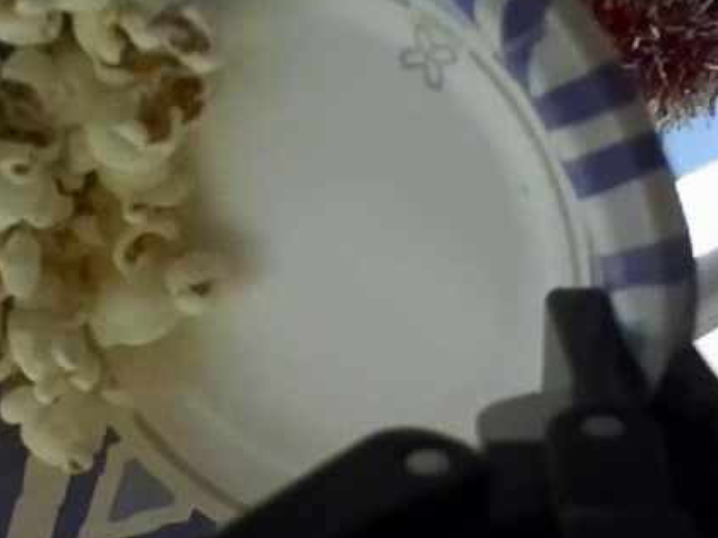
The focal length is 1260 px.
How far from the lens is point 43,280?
0.21 metres

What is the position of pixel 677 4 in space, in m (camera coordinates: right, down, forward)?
(0.144, -0.120, 0.562)

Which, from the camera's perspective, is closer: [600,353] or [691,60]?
[600,353]

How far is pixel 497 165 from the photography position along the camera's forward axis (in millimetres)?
174

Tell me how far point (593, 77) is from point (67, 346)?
0.11m

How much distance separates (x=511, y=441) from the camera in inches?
5.28

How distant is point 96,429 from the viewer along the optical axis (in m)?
0.22

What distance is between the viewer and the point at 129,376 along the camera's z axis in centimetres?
22.1

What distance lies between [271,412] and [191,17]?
0.224 feet

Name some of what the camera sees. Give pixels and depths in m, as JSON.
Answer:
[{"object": "popcorn", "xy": [40, 199], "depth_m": 0.199}]

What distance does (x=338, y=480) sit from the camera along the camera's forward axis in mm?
117

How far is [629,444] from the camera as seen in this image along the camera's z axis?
0.404 feet

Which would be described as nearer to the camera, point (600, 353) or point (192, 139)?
point (600, 353)

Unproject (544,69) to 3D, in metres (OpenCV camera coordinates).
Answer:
(0.022, -0.024, 0.147)

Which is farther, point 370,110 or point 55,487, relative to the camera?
point 55,487

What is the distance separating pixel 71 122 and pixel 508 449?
99mm

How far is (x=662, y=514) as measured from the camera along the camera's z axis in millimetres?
104
